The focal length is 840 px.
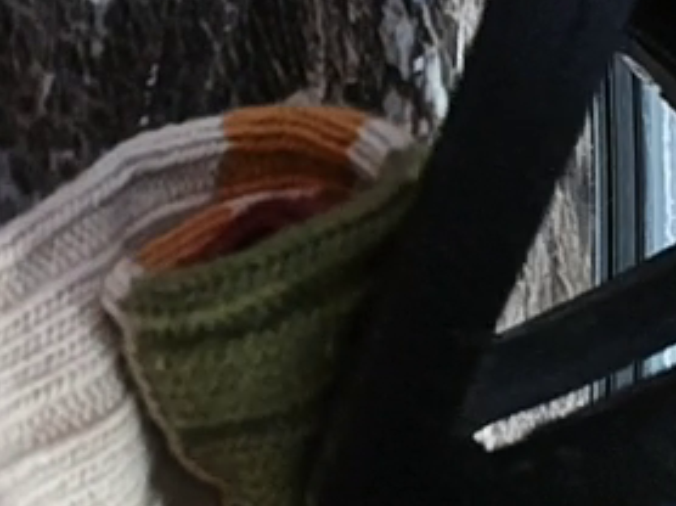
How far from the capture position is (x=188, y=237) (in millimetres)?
78

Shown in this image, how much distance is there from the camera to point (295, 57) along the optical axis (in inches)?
4.20

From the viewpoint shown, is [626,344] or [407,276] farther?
[626,344]

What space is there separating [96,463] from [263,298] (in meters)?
0.022

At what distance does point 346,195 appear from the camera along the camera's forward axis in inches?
3.15

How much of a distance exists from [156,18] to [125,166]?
0.059 ft

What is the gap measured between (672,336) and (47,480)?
0.083 m

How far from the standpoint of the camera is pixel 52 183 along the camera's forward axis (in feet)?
0.249

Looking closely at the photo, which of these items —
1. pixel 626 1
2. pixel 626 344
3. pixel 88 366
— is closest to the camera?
pixel 626 1

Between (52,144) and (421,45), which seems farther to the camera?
(421,45)

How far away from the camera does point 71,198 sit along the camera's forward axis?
0.076 m

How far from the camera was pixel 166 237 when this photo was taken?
0.078 meters

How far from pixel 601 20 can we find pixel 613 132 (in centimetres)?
18.3

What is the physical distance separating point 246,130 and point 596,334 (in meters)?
0.057

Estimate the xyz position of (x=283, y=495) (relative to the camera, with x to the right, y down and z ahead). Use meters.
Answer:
(-0.005, 0.023, 0.077)

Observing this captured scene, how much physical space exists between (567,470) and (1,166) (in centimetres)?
5.5

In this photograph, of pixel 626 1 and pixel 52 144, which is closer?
pixel 626 1

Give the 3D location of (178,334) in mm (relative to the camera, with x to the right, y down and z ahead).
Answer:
(-14, 7, 72)

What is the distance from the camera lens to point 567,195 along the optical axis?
192mm

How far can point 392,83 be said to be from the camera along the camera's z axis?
12.6 cm

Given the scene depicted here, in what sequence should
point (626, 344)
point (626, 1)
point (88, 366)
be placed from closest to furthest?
1. point (626, 1)
2. point (88, 366)
3. point (626, 344)

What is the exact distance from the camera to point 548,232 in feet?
0.592

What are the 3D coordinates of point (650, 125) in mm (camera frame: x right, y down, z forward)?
(101, -41, 256)
